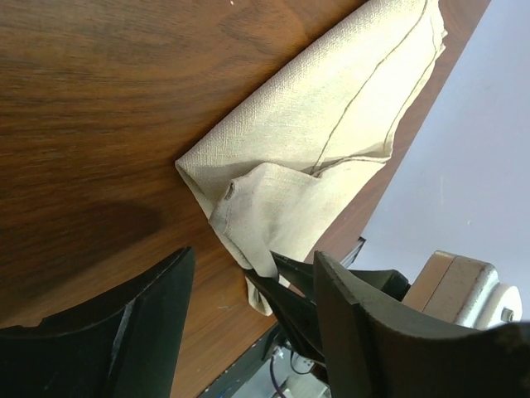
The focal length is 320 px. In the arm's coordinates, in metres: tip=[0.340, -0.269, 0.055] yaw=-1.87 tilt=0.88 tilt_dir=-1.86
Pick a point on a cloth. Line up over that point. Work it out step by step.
Cloth: pixel (277, 170)
Spot straight below the gripper: (188, 208)
Error right in the picture ~ 0.064 m
Error up in the picture ~ -0.013 m (measured in the arm's xy plane; from this camera angle, the point appears above the landing spot)
Picture right, in the arm's axes = (cos(yaw), sin(yaw)) = (cos(-1.87), sin(-1.87)) = (-0.295, -0.956)
Picture up, in the arm's axes = (-sin(yaw), cos(yaw)) = (0.956, -0.295)
Move = error right * picture right + error up * picture up = 0.064 * (-0.295, -0.956) + (-0.013) * (0.956, -0.295) = (-0.031, -0.057) m
New position = tip + move = (0.340, -0.269) + (-0.031, -0.057) = (0.309, -0.326) m
Distance to move = sqrt((-0.031)**2 + (-0.057)**2) = 0.065 m
Already lined up (within 0.02 m)? 0.065 >= 0.02, so no
